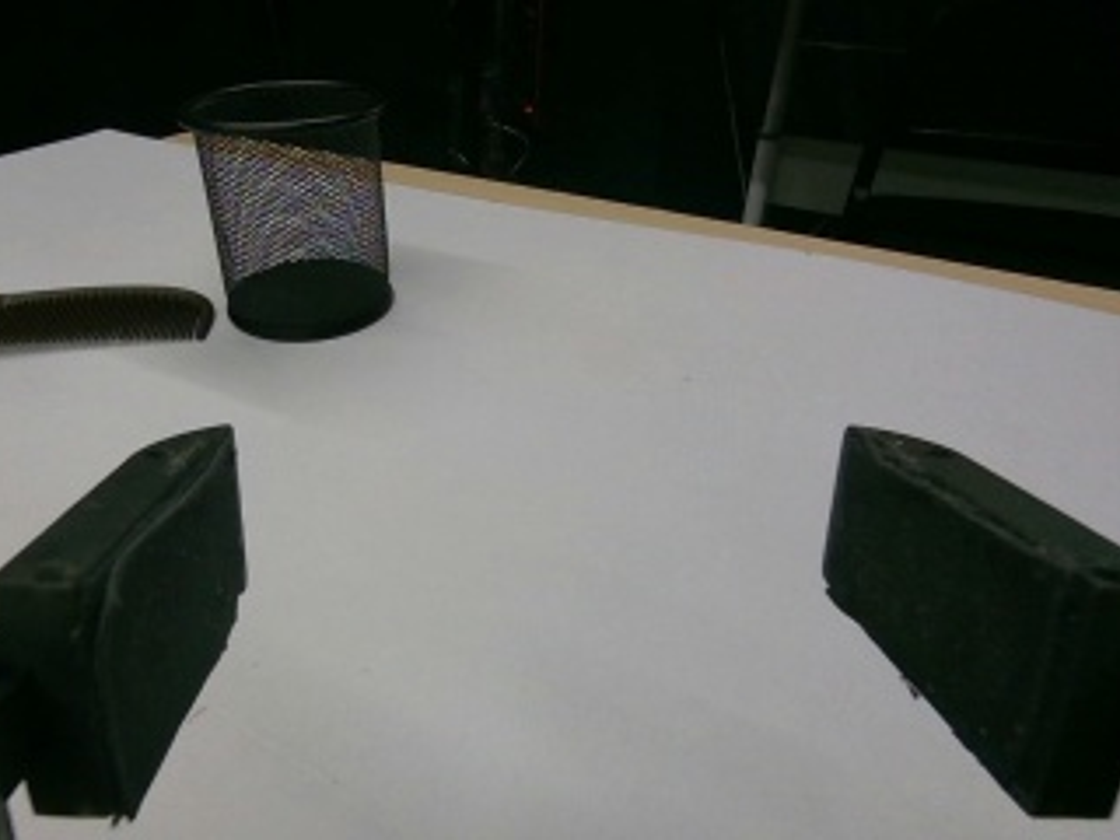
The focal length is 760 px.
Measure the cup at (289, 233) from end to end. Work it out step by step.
Real size ≈ 12.6 cm
Opposite edges: (281, 81), (295, 340)
Apparent size = √((295 − 281)² + (340 − 81)²) = 259 px
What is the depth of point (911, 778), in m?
0.18
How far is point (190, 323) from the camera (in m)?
0.36
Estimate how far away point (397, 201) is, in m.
0.51
